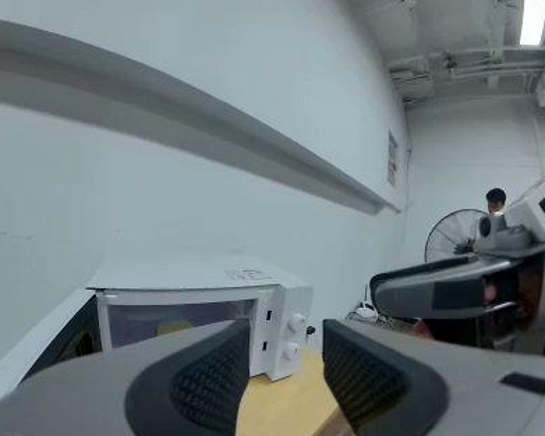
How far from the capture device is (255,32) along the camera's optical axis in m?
0.724

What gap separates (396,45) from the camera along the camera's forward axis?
1762 mm

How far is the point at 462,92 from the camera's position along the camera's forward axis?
202.7cm

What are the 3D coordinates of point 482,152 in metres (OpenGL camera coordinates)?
(2.718, 0.866, -1.917)

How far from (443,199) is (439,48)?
1.883 metres

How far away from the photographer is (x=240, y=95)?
70.7 cm

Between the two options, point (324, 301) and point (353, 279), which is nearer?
point (324, 301)

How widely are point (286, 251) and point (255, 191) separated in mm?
396

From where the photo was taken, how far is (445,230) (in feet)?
5.090

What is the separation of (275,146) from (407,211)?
2.424 metres

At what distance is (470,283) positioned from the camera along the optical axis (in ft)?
0.324

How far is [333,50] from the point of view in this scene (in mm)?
1181

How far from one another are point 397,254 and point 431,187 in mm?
1039

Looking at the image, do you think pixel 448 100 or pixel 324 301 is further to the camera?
pixel 448 100

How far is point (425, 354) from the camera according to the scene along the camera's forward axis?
57 millimetres

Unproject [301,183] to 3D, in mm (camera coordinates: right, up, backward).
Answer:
(176, 213, -1255)

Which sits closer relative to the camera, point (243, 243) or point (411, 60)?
point (243, 243)

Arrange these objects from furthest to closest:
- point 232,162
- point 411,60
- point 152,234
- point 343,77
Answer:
point 411,60 > point 343,77 > point 232,162 > point 152,234

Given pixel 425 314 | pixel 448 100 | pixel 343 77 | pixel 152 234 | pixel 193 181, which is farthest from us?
pixel 448 100

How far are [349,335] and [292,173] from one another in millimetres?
1147

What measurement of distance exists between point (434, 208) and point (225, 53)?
2902 mm

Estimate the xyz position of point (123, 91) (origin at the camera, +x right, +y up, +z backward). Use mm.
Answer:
(-505, 419, -568)

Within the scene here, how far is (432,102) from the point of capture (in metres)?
2.426
